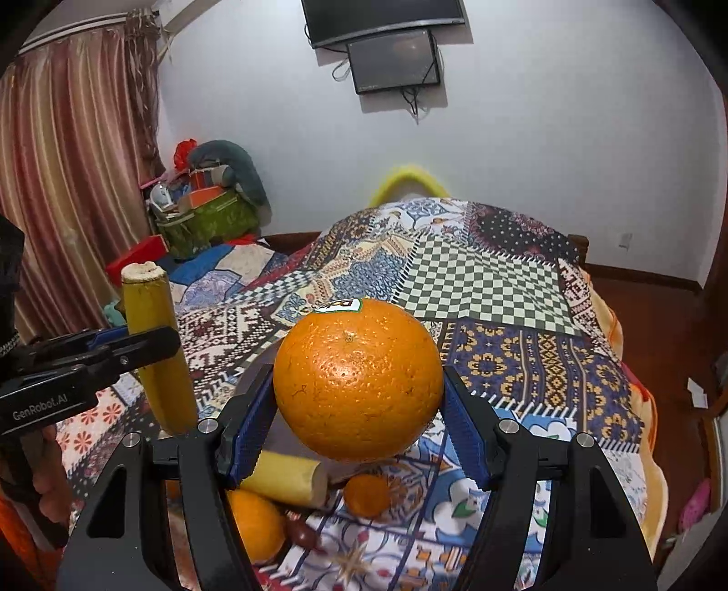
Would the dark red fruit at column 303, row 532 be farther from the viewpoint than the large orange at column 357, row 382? Yes
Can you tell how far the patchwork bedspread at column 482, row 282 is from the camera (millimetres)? 381
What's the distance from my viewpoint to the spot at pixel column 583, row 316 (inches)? 12.8
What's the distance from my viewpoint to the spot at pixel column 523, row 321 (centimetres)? 30.5
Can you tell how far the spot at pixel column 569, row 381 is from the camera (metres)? 0.214
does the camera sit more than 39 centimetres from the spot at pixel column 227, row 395 No
